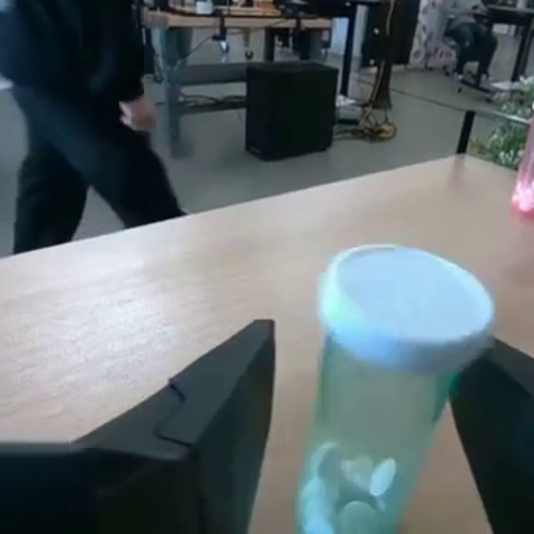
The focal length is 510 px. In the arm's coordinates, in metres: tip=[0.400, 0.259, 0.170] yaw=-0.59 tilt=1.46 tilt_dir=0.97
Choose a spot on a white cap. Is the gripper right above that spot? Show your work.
White cap: pixel (436, 313)
Going straight down, the gripper lands at: (352, 455)
Gap right in the image: about 0.007 m
Gap up in the image: about -0.019 m, after correcting for the viewing angle (in raw pixels, the point is above the landing spot)
Image right, in the arm's axes = (cos(yaw), sin(yaw)) = (cos(-0.59), sin(-0.59)) = (0.831, -0.556)
Image up, in the arm's axes = (-sin(yaw), cos(yaw)) = (0.556, 0.831)
Move = gap right * image right + gap up * image up = 0.007 * (0.831, -0.556) + (-0.019) * (0.556, 0.831) = (-0.005, -0.020) m
Goal = tip + move = (0.400, 0.259) + (-0.005, -0.020) = (0.395, 0.239) m
Distance to move = sqrt((-0.005)^2 + (-0.020)^2) = 0.021 m
Lined up (within 0.02 m)? 0.021 >= 0.02, so no
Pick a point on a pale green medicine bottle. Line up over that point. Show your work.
Pale green medicine bottle: pixel (407, 332)
Going straight down, the gripper lands at: (352, 455)
Gap right in the image: about 0.002 m
Gap up in the image: about -0.024 m, after correcting for the viewing angle (in raw pixels, the point is above the landing spot)
Image right, in the arm's axes = (cos(yaw), sin(yaw)) = (cos(-0.59), sin(-0.59)) = (0.831, -0.556)
Image up, in the arm's axes = (-sin(yaw), cos(yaw)) = (0.556, 0.831)
Move = gap right * image right + gap up * image up = 0.002 * (0.831, -0.556) + (-0.024) * (0.556, 0.831) = (-0.012, -0.021) m
Goal = tip + move = (0.400, 0.259) + (-0.012, -0.021) = (0.388, 0.238) m
Distance to move = sqrt((-0.012)^2 + (-0.021)^2) = 0.024 m
Already lined up (within 0.02 m)? 0.024 >= 0.02, so no
